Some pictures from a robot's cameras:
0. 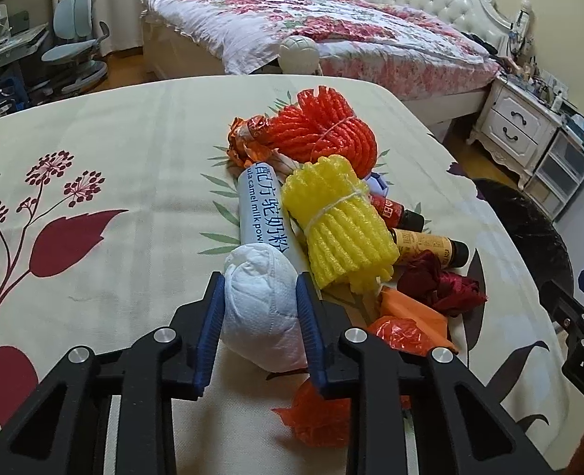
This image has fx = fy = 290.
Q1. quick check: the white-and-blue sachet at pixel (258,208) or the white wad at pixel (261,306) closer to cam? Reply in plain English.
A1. Should be the white wad.

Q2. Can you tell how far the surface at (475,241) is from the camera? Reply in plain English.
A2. 22.1 cm.

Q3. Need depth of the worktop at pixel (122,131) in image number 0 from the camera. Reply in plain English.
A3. Roughly 24.3 cm.

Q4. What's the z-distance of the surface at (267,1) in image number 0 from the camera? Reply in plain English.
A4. Estimated at 91.2 cm.

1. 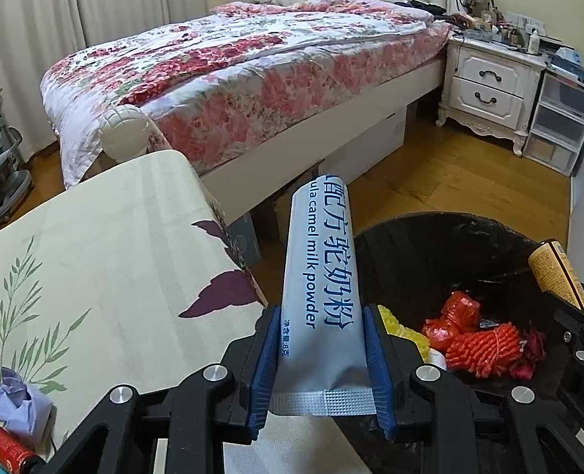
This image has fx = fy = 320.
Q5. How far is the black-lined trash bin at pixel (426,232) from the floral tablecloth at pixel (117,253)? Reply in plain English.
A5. Close to 28.8 cm.

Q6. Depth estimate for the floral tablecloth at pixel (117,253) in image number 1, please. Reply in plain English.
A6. The depth is 21.1 cm.

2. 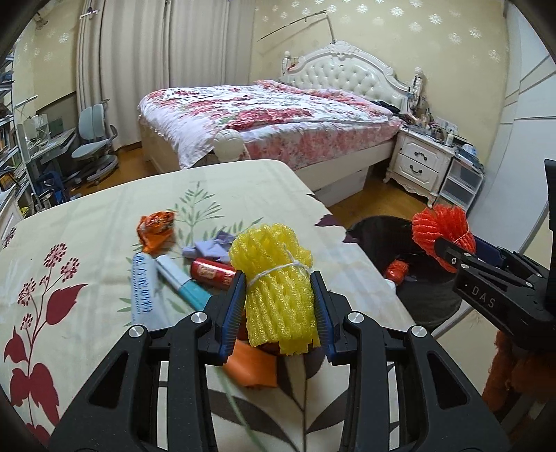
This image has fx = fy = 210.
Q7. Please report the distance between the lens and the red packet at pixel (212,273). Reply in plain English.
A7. Approximately 18.8 cm.

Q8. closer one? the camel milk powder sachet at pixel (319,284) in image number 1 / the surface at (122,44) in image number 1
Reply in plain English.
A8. That's the camel milk powder sachet at pixel (319,284) in image number 1.

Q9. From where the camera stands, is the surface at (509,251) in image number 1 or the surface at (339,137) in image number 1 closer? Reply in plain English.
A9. The surface at (509,251) in image number 1, it seems.

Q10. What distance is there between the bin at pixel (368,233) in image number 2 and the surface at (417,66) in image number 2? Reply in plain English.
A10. I'd say 217.3 cm.

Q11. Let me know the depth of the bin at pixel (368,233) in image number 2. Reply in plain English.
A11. 42.5 cm, roughly.

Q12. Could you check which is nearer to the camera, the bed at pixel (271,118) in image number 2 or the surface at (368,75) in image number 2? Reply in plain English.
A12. The nearer one is the bed at pixel (271,118) in image number 2.

